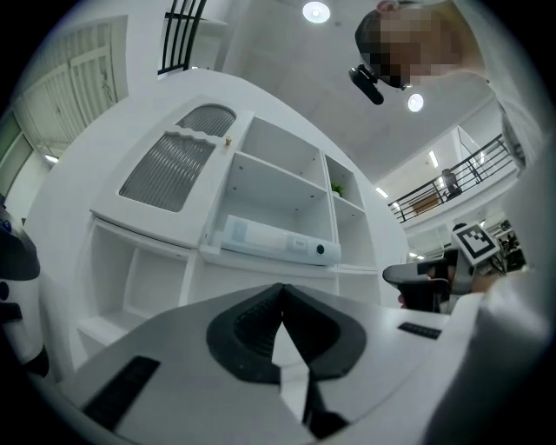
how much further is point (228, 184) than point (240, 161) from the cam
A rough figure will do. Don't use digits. Ten centimetres.
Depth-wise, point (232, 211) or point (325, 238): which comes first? Point (325, 238).
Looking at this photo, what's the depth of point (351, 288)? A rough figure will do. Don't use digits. Fifty-nine centimetres.
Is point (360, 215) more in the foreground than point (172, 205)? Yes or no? No.
